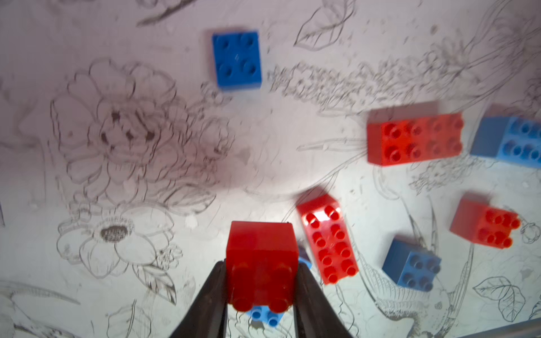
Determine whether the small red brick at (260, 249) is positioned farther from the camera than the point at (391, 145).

no

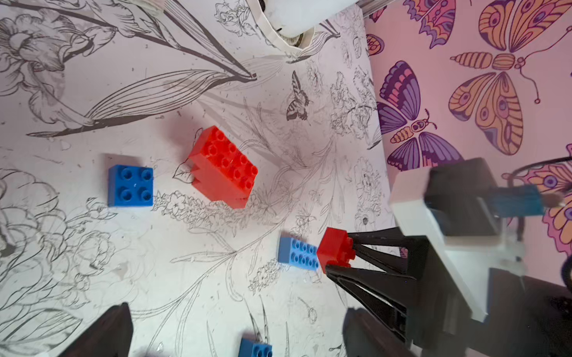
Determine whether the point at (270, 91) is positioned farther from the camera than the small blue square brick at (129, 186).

yes

